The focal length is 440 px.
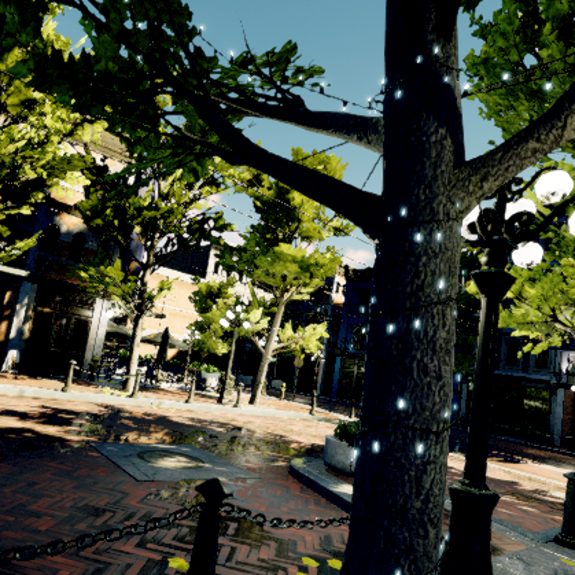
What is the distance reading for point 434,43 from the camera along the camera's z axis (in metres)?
1.78

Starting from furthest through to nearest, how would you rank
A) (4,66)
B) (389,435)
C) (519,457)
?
(519,457)
(4,66)
(389,435)

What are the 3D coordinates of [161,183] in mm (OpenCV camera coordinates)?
(-4372, -3541, 14772)

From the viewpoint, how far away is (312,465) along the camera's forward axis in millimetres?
7579

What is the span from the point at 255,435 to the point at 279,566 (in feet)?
23.3

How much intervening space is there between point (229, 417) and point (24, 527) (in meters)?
10.1

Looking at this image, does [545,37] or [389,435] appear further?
[545,37]

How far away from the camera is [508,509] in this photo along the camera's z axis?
7732 mm

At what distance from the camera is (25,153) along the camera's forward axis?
29.4 feet

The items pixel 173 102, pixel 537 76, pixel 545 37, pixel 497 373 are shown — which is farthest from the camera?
pixel 497 373

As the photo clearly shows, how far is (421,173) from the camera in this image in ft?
5.65

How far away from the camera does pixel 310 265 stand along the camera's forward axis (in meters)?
16.2

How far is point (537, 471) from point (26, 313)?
675 inches

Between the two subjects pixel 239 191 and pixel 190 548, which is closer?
pixel 190 548

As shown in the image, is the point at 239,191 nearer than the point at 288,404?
Yes

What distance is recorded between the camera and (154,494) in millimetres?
4888

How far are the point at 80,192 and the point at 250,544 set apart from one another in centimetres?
1550

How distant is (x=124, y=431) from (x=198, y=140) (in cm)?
742

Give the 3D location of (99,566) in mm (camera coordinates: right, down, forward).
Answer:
(-1421, 2105, 3056)

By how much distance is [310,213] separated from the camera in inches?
631

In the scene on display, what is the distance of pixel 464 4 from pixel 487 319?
218 inches

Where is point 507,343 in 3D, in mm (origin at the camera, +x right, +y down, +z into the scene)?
(13452, 3610, 29214)

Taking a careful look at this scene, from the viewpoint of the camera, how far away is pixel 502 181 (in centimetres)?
172
